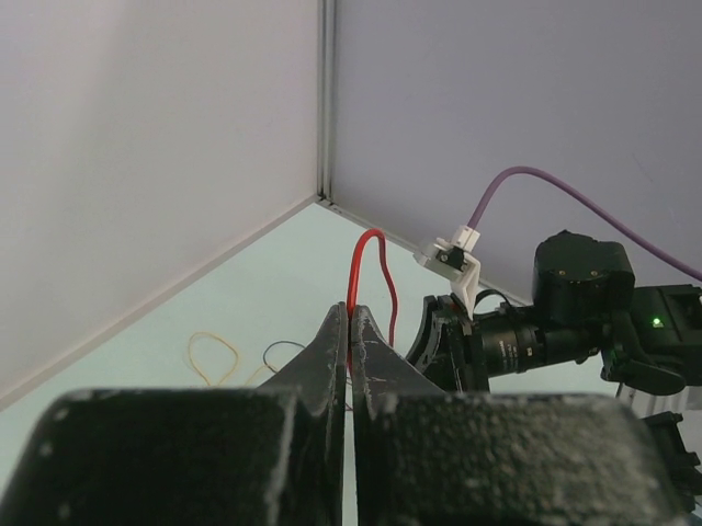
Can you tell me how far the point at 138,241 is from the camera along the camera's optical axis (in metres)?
0.69

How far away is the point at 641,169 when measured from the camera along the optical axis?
0.64 meters

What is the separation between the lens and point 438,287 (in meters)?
0.84

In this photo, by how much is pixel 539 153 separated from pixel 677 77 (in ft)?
0.67

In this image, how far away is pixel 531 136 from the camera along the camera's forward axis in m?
0.71

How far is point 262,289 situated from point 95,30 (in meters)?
0.46

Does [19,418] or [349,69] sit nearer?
[19,418]

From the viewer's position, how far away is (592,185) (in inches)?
27.38

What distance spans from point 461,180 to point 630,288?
1.769 feet

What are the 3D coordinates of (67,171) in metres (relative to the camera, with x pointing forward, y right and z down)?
(0.552, -0.374, -0.124)

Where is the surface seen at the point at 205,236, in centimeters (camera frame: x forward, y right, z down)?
(81.4, -28.4, -5.8)

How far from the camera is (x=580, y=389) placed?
68.8cm

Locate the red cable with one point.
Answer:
(358, 250)

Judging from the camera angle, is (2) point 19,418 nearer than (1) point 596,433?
No

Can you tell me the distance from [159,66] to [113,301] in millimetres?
379

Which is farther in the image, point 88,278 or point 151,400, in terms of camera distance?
point 88,278

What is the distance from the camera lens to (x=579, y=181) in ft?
2.31

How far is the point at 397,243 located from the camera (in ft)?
3.10
